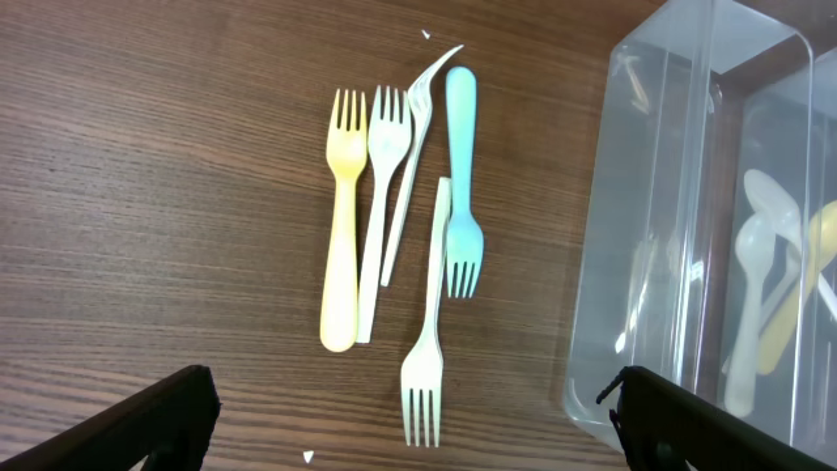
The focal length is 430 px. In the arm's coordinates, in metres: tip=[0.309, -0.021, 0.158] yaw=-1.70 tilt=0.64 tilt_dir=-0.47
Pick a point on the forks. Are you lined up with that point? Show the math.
Forks: at (394, 223)
Spot straight below the gripper: (350, 328)
Offset right in the picture ≈ 0.026 m
Offset up in the picture ≈ 0.066 m
Picture right, in the arm's axes = (cos(yaw), sin(yaw)) = (cos(-1.70), sin(-1.70)) = (-0.129, -0.992)
Picture up, in the arm's axes = (-sin(yaw), cos(yaw)) = (0.992, -0.129)
Move = offset right × picture right + offset up × picture up = 0.026 × (-0.129, -0.992) + 0.066 × (0.992, -0.129) = (0.062, -0.034) m
Goal = tip + move = (0.309, -0.021) + (0.062, -0.034) = (0.371, -0.055) m
Distance to move = √(0.062² + (-0.034)²) = 0.071 m
Lined up (within 0.02 m)? 0.071 ≥ 0.02, so no
